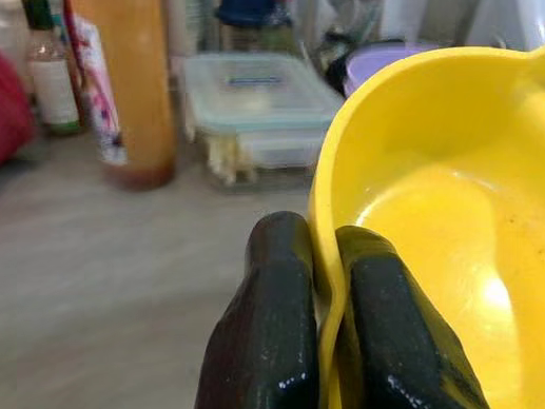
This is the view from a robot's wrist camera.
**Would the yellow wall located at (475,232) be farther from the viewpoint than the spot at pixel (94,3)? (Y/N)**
N.

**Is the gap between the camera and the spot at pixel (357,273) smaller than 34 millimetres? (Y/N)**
N.

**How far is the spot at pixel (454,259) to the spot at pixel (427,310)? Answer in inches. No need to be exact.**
My estimate is 3 inches.

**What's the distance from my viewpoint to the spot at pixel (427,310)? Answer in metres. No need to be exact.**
The depth is 0.06 metres.

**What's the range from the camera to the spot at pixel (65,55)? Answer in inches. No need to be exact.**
It's roughly 14 inches from the lens.

